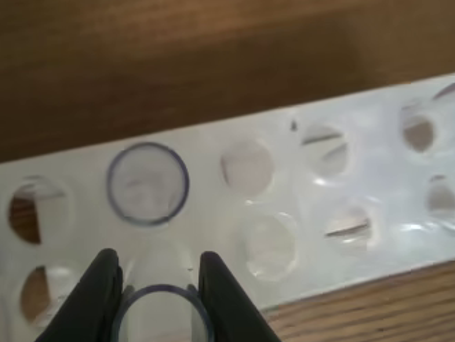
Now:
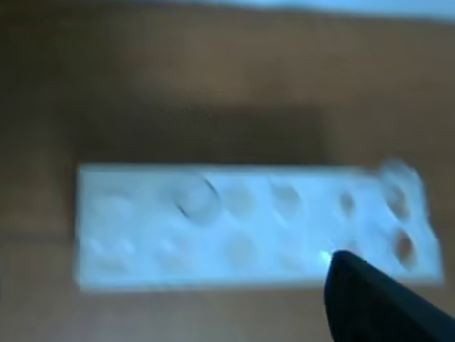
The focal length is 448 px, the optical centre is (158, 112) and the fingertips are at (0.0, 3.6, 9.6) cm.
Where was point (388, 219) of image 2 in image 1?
out of view
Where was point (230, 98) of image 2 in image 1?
[221, 24]
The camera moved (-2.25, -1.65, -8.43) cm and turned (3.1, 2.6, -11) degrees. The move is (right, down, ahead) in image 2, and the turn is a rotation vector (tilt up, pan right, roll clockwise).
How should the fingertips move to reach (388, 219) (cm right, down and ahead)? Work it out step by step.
Match in image 1: out of view, so can't triangulate
Estimated depth: about 22.6 cm
Right of the camera = (x - centre x) * depth / focal length = (388 - 158) * 22.6 / 448 = 11.6 cm
Down from the camera = (y - centre y) * depth / focal length = (219 - 112) * 22.6 / 448 = 5.4 cm
Offset = (right, down, depth) - fingertips = (11.6, 5.4, 22.6) - (0.0, 3.6, 9.6) = (11.6, 1.8, 13.0) cm
Would the fingertips close on that exact spot? no
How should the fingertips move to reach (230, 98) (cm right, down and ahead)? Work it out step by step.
Match in image 1: (221, 24)
Lens distortion: small
With the camera's turn undone = (221, 24) rotated by (-3.1, -2.6, 11) degrees = (213, 61)
Shift in y = 61 - 98 = -37 px
Pixels from centre = 61 - 112 = -51 px
Depth = (focal length * move down - pixels from centre * move ahead) / shift = (448 * (-1.65) - (-51) * (-8.43)) / (-37) = (-739.2 - 429.93) / (-37) = -1169.13 / (-37) = 31.6 cm
Right of the camera = (x - centre x) * depth / focal length = (230 - 158) * 31.6 / 448 = 5.1 cm
Down from the camera = (y - centre y) * depth / focal length = (98 - 112) * 31.6 / 448 = -1.0 cm
Offset = (right, down, depth) - fingertips = (5.1, -1.0, 31.6) - (0.0, 3.6, 9.6) = (5.1, -4.6, 22.0) cm
Would the fingertips close on that exact spot? no
